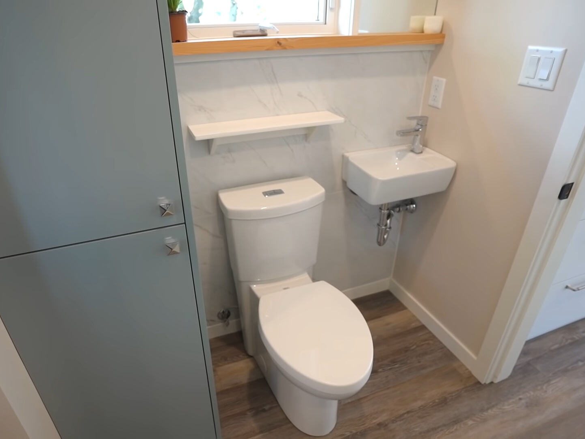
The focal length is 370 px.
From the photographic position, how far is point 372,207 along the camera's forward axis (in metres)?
1.82

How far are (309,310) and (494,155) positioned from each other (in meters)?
0.86

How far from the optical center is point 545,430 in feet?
4.79

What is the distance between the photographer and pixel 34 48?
24.5 inches

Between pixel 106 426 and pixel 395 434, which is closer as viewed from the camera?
pixel 106 426

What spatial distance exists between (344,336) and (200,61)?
3.31 ft

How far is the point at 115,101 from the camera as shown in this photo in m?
0.71

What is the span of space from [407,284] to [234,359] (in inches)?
38.3

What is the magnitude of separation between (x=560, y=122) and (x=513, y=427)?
111cm

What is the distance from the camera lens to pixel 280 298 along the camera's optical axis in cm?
135

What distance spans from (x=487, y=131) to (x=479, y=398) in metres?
1.06

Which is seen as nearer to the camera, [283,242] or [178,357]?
[178,357]

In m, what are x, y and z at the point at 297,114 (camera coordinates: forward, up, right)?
(1.43, 0.40, 0.01)

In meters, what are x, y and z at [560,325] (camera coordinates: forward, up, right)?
(1.84, -0.50, 1.25)

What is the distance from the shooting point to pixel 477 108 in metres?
1.42

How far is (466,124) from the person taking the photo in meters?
1.47

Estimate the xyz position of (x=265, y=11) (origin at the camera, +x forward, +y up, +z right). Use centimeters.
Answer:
(141, 79, -10)

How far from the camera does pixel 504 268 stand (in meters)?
1.44

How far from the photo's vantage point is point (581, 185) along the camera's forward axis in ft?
3.95

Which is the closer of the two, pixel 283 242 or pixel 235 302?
pixel 283 242

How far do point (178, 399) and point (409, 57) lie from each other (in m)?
1.51

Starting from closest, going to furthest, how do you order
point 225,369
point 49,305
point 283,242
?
point 49,305 → point 283,242 → point 225,369

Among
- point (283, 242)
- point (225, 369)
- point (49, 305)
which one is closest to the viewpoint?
point (49, 305)
